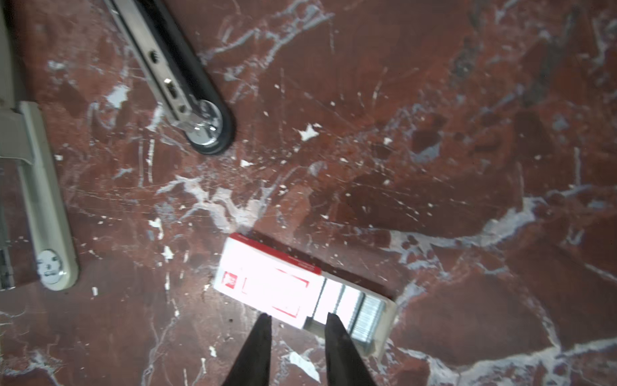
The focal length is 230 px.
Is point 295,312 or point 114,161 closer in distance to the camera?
point 295,312

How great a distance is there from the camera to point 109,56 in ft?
0.56

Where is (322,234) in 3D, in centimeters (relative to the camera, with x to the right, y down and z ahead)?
(0.9, 2.8, 15.9)

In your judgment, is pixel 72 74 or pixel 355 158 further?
pixel 72 74

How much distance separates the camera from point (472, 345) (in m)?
0.15

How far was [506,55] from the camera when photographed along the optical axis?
0.14 metres

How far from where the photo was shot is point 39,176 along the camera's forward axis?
0.18 metres

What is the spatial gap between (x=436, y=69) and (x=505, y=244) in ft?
0.36

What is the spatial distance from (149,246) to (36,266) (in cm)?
12.4

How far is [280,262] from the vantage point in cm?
15.2

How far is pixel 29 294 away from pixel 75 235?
0.08 metres

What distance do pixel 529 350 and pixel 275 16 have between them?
0.26 metres

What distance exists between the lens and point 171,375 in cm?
18.2

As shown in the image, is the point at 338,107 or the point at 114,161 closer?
the point at 338,107

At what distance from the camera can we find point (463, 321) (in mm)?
151

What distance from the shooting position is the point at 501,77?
14.0 centimetres

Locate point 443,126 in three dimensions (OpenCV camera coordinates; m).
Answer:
(0.083, -0.038, 0.145)
